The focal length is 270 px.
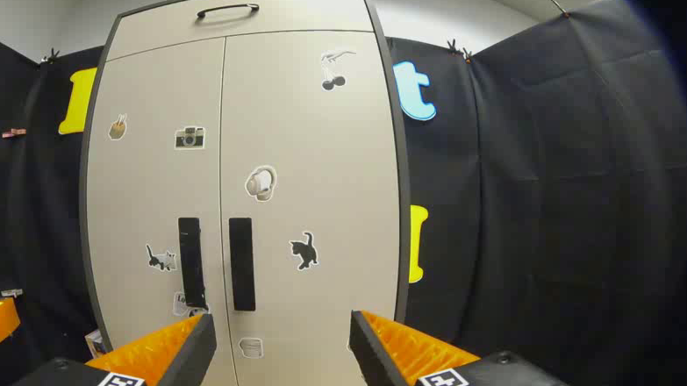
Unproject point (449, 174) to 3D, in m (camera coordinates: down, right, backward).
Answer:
(-0.073, 0.361, -0.828)

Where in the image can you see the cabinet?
(244, 201)

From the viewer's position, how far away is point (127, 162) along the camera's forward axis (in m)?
0.34

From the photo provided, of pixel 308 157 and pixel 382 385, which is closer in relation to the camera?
pixel 382 385

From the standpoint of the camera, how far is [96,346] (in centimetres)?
33.1

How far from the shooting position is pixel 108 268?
32.6 centimetres

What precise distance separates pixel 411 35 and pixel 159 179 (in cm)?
102.7

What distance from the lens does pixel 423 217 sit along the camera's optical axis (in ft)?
2.71

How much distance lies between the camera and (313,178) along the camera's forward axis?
40.1 cm

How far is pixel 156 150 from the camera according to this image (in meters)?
0.35

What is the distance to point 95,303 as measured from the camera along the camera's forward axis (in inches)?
12.24

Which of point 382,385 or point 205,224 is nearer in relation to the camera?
point 382,385

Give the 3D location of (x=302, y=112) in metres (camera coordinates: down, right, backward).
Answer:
(-0.144, -0.059, -0.398)

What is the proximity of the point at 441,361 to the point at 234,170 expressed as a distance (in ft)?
1.25

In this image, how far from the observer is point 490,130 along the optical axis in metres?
0.74

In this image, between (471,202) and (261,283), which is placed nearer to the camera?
(261,283)

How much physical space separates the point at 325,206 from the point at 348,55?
1.001 feet

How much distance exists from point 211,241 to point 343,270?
216mm
